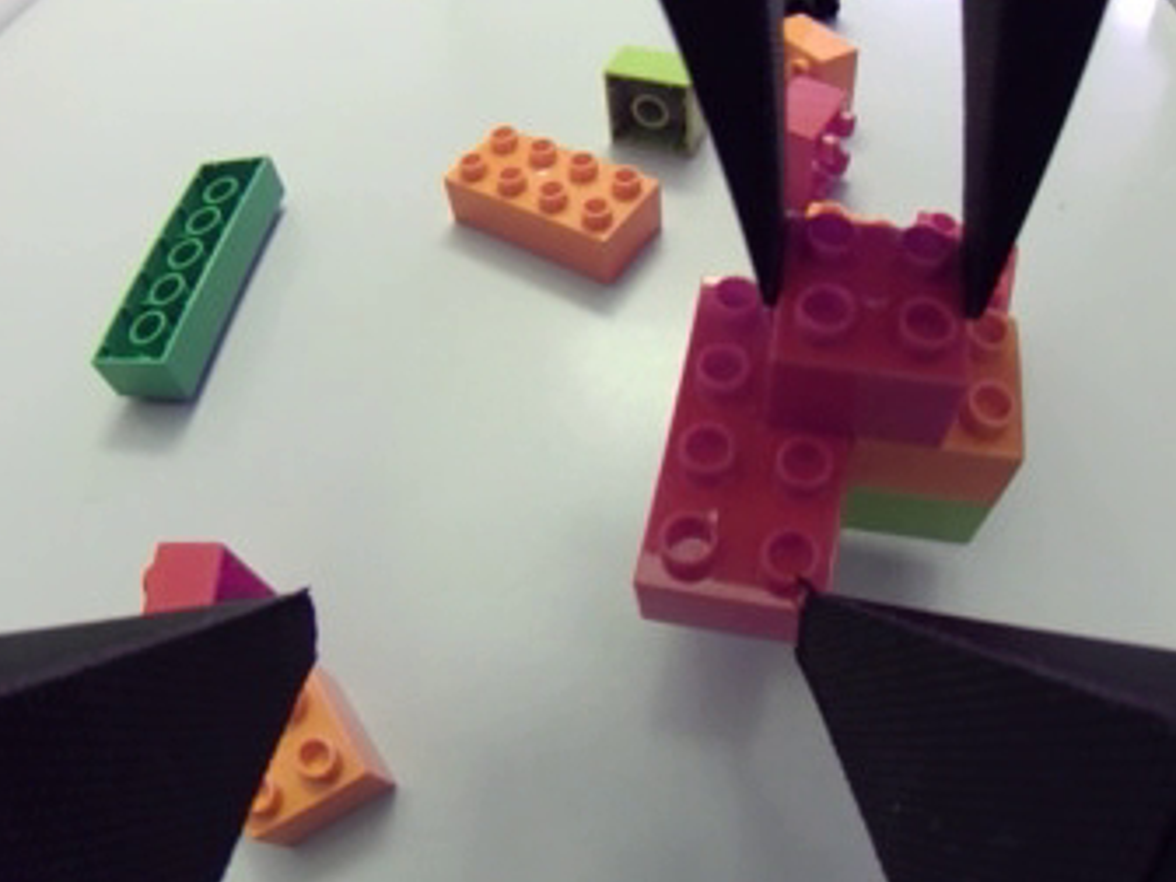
How about the orange brick located at column 568, row 204, does it exceed 17 millimeters across?
yes

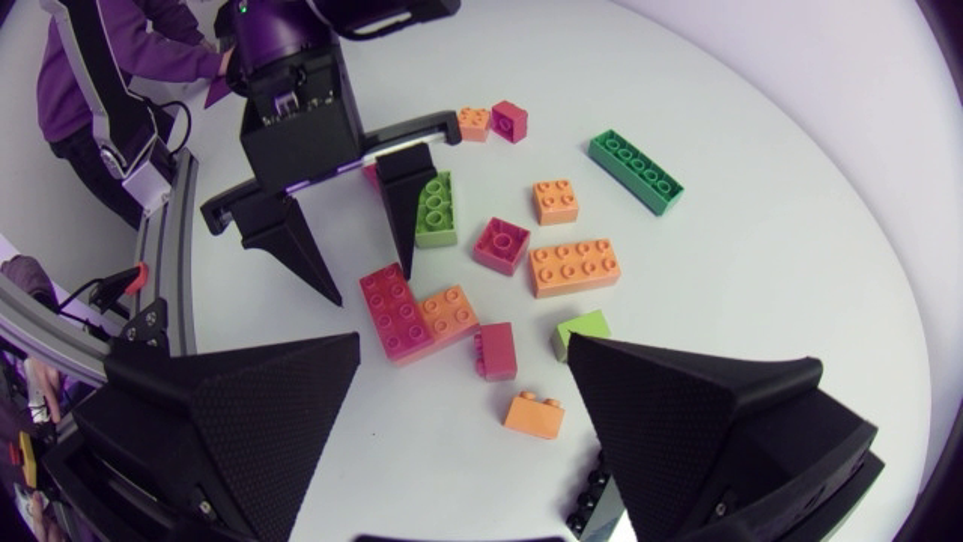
How about the orange two-by-two brick located at column 557, row 204, does it exceed 20 millimeters across?
yes

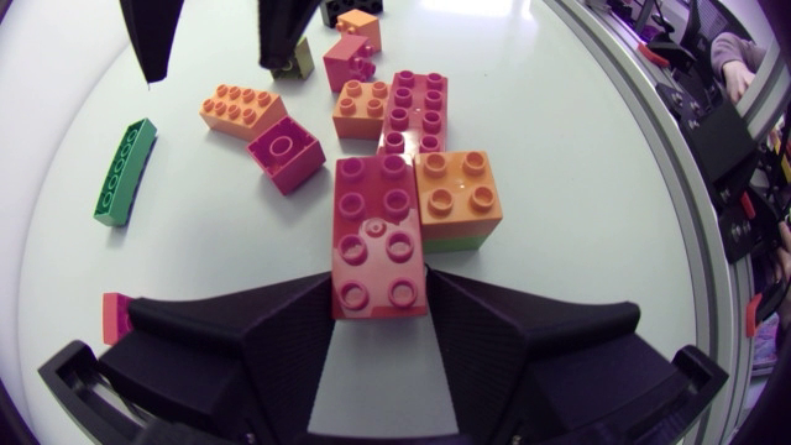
How about the square orange brick located at column 457, row 190, does it exceed 10 millimeters across?
yes

